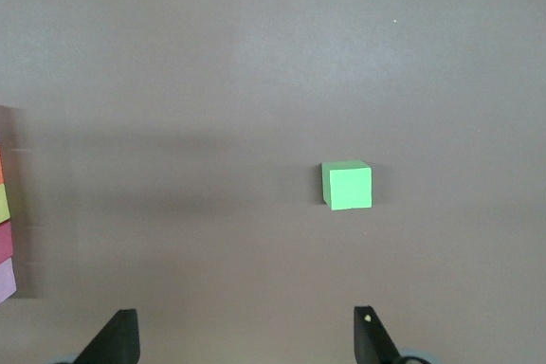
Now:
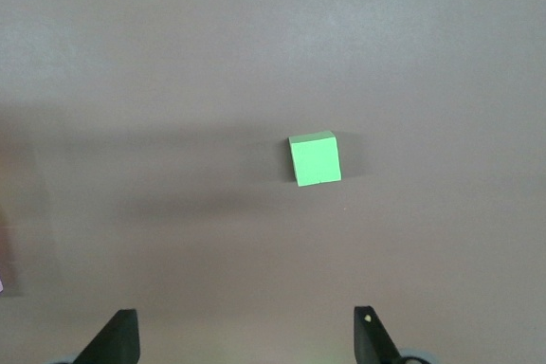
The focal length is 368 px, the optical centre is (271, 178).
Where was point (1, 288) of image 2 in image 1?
[15, 289]
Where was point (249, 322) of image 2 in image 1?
[262, 336]
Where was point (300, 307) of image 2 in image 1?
[313, 324]
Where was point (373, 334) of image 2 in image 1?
on the gripper
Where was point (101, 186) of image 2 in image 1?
[134, 194]
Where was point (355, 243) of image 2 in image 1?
[371, 265]
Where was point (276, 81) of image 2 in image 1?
[316, 111]
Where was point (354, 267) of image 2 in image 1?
[367, 288]
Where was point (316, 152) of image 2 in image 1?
[351, 179]
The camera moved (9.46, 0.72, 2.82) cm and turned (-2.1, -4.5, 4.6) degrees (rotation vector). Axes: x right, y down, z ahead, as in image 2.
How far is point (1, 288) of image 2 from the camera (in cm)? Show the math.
In image 1: (15, 289)
Lens distortion: small
Without the rotation = (15, 289) rotated by (2.1, 4.5, -4.6) degrees = (67, 287)
Disparity in x = 67 - 1 = 66 px
Pixels from centre = 67 - 271 = -204 px
Depth = (focal length * move right - pixels from centre * move ahead) / disparity = (368 * 9.46 - (-204) * 2.82) / 66 = (3481.28 - (-575.28)) / 66 = 4056.56 / 66 = 61.5 cm
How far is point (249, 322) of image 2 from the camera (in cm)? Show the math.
In image 1: (262, 336)
Lens distortion: small
Without the rotation = (262, 336) rotated by (2.1, 4.5, -4.6) degrees = (303, 320)
Disparity in x = 303 - 249 = 54 px
Pixels from centre = 303 - 271 = 32 px
Depth = (focal length * move right - pixels from centre * move ahead) / disparity = (368 * 9.46 - 32 * 2.82) / 54 = (3481.28 - 90.24) / 54 = 3391.04 / 54 = 62.8 cm
